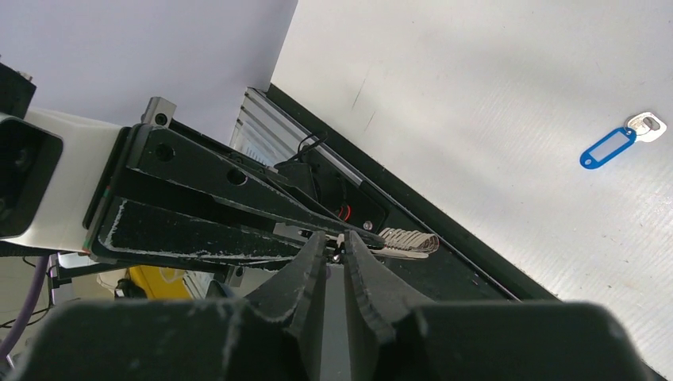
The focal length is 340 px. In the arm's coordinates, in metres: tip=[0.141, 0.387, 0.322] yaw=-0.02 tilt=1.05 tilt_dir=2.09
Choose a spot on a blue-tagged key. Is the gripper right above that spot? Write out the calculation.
Blue-tagged key: at (646, 127)
Where the gripper would land: (520, 200)
Offset right in the picture ≈ 0.102 m
Offset up in the picture ≈ 0.070 m
Picture right, in the arm's axes = (cos(yaw), sin(yaw)) = (cos(-0.02), sin(-0.02)) = (1.000, -0.020)
Picture up, in the arm's axes = (-sin(yaw), cos(yaw)) = (0.020, 1.000)
Move = offset right × picture right + offset up × picture up = 0.102 × (1.000, -0.020) + 0.070 × (0.020, 1.000) = (0.103, 0.068) m
New position = tip + move = (0.141, 0.387) + (0.103, 0.068) = (0.244, 0.455) m
Distance to move = √(0.103² + 0.068²) = 0.123 m
Lined up (within 0.02 m)? 0.123 ≥ 0.02, so no
